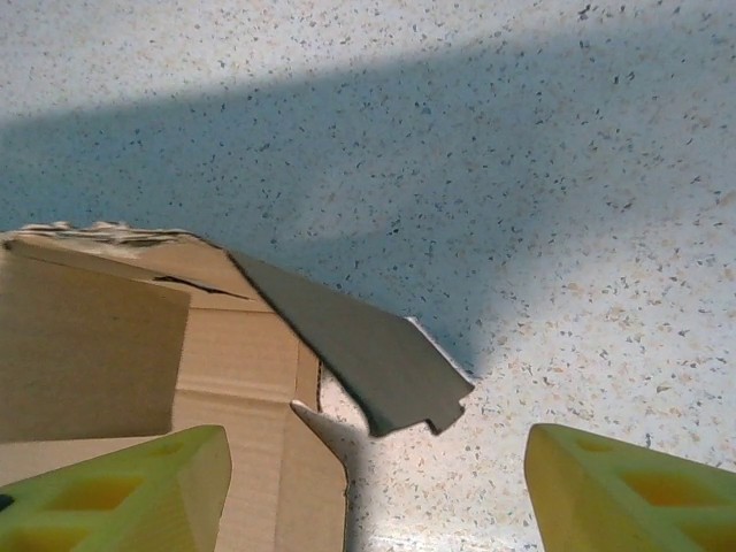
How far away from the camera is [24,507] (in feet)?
0.199

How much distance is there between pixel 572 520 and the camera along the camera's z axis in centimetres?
7.3

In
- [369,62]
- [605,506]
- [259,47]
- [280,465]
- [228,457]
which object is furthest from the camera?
[259,47]

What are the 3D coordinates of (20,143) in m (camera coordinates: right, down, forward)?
(-0.279, -0.110, 0.355)

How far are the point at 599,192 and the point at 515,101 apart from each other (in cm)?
6.4

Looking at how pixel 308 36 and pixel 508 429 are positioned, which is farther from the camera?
pixel 308 36

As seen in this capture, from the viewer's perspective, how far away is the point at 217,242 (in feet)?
0.915

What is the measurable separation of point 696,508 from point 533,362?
157mm

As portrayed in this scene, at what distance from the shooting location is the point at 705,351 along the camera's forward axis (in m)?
0.191

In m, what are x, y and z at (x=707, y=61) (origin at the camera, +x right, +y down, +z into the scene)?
(0.157, -0.102, 0.207)

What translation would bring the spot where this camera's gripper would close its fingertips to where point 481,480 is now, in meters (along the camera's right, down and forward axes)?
(0.051, 0.059, 0.118)

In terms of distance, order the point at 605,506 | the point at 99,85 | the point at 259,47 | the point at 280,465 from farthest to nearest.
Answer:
the point at 99,85 > the point at 259,47 > the point at 280,465 > the point at 605,506

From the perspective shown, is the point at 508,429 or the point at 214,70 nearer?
the point at 508,429

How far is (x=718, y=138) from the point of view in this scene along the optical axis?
7.91 inches

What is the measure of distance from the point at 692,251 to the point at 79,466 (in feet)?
0.761

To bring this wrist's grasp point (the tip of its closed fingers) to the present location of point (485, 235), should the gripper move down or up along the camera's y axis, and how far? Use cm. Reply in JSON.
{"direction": "up", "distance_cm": 5.8}

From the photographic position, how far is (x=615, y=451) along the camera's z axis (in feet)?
0.246

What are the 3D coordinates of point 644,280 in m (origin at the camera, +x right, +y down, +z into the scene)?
(0.124, 0.000, 0.202)

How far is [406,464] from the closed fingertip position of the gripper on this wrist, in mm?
143

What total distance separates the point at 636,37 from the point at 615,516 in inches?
9.43

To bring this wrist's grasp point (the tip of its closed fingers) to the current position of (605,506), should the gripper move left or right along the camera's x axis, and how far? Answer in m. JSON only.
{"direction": "right", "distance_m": 0.032}

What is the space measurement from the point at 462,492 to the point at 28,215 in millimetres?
363

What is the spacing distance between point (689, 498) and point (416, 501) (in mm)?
172

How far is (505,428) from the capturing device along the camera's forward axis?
0.211 metres

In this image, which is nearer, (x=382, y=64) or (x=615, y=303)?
(x=615, y=303)

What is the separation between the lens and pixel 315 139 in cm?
26.8

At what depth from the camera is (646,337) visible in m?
0.198
